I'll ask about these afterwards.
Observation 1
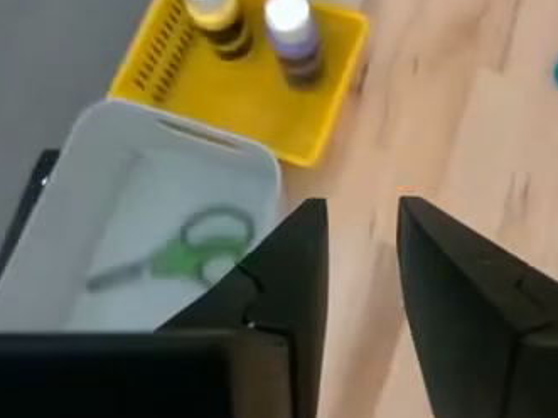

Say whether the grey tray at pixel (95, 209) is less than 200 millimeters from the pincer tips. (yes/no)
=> no
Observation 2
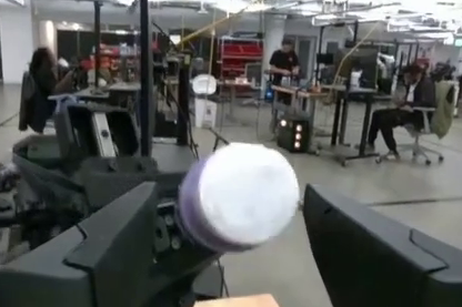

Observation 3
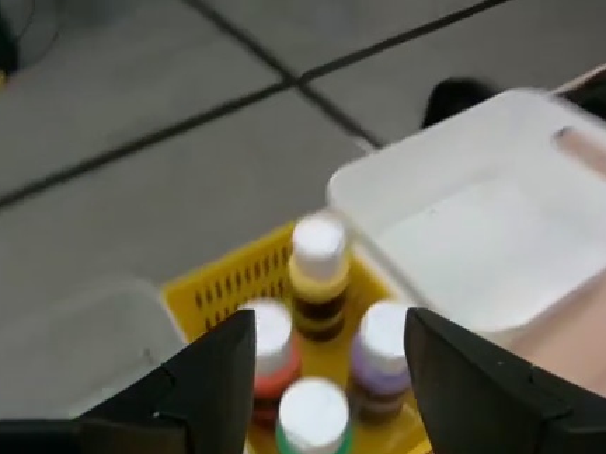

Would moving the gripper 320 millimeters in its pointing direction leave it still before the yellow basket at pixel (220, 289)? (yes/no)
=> no
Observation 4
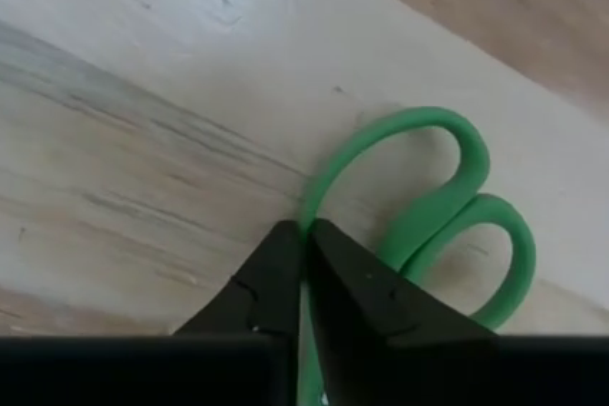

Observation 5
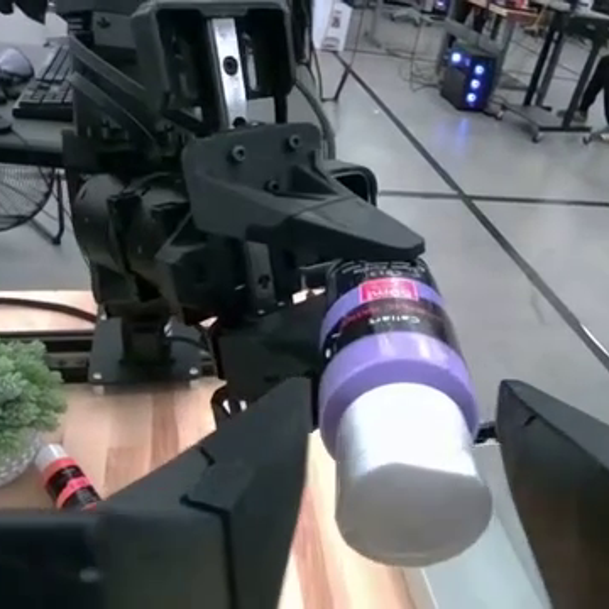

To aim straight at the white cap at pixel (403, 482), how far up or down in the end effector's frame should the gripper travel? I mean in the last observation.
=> 2 millimeters down
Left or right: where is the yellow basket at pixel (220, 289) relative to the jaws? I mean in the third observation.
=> left
